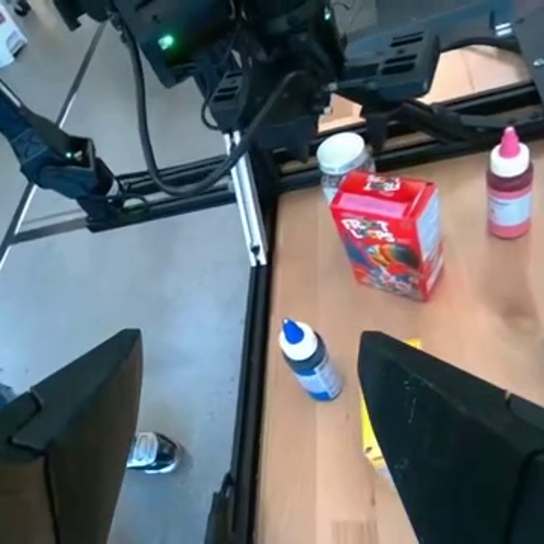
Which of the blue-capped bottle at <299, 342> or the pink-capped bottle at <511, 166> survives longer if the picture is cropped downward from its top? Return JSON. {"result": "the blue-capped bottle"}
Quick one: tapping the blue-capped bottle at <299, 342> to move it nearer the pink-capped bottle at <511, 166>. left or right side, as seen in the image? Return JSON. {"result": "left"}
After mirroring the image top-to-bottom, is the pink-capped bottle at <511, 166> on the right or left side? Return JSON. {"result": "right"}
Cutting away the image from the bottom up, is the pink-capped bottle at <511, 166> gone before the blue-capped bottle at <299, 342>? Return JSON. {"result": "no"}
